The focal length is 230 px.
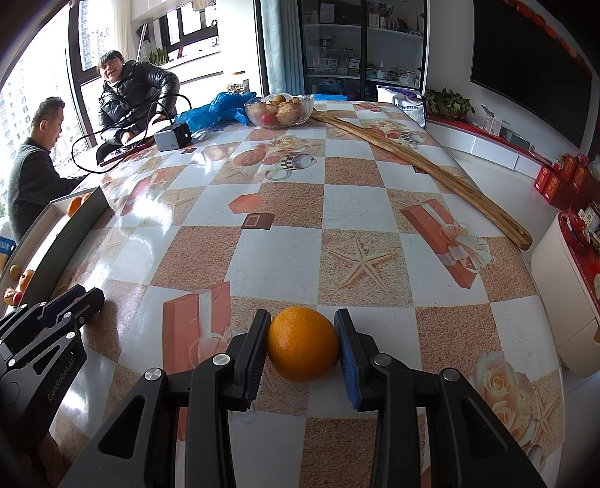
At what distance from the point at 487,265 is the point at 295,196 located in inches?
7.14

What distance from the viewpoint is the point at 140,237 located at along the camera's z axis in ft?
0.61

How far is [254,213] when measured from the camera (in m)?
0.20

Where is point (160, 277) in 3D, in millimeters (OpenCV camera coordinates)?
(-109, 16, 154)

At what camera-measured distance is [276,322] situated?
103 millimetres

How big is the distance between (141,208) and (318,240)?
210mm

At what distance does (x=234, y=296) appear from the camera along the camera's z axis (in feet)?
0.47

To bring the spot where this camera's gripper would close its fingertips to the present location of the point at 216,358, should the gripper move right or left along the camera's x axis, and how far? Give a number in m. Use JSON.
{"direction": "left", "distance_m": 0.033}

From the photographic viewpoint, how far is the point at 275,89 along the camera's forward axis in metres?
1.21

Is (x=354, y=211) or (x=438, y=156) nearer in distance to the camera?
(x=354, y=211)

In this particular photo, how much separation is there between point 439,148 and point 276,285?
324 millimetres

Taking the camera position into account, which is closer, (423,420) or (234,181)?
(423,420)

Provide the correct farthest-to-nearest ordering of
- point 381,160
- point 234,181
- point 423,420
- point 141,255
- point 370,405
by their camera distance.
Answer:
point 381,160
point 234,181
point 141,255
point 423,420
point 370,405

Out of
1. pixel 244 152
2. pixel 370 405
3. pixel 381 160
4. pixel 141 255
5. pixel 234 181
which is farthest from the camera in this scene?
pixel 244 152

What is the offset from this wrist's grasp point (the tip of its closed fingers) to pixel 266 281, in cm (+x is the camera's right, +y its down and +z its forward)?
(-2.5, -2.0, 2.0)

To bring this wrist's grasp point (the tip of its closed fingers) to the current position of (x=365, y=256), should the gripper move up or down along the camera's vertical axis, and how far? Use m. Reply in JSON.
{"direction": "up", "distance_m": 0.037}

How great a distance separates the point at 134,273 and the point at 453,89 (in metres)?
2.29

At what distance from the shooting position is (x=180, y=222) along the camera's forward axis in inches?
7.71

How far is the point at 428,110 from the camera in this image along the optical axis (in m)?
1.43

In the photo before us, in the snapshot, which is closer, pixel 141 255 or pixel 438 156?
pixel 141 255

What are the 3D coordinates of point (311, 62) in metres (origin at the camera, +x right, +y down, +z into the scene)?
(0.066, -1.457, 1.289)

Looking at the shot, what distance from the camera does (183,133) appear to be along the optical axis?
0.33 metres

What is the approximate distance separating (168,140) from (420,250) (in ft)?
1.39

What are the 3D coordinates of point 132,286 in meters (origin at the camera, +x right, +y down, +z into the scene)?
(-0.136, 0.024, 0.148)

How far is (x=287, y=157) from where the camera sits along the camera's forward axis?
26.7cm

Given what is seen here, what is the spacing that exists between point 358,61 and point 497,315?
1.88 meters

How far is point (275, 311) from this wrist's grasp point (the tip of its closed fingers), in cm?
1.9
